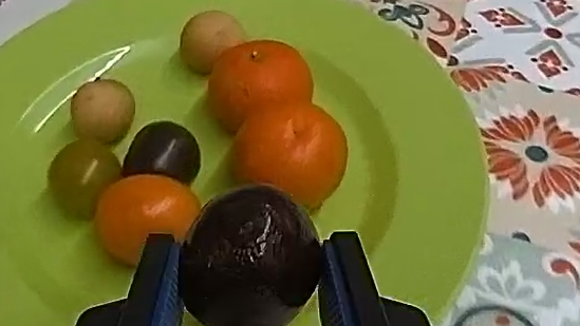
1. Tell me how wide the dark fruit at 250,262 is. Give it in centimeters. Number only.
2.5
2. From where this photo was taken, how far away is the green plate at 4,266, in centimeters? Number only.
21.2
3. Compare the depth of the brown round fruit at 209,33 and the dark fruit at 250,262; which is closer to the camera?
dark fruit
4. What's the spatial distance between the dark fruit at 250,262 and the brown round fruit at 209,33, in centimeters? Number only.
17.8
